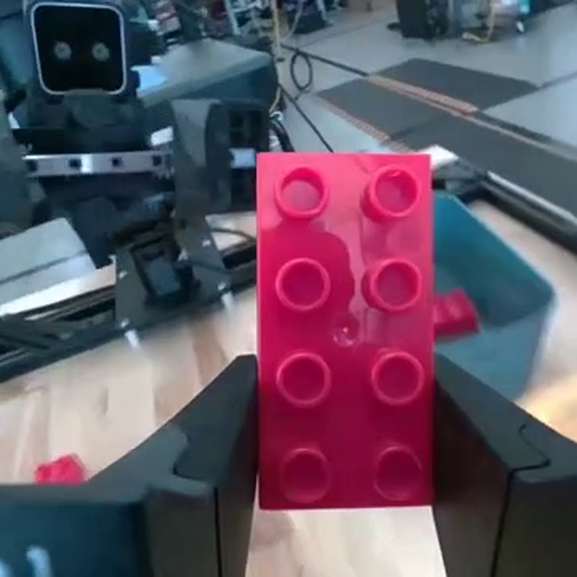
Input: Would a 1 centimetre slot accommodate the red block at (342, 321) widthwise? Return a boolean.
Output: False
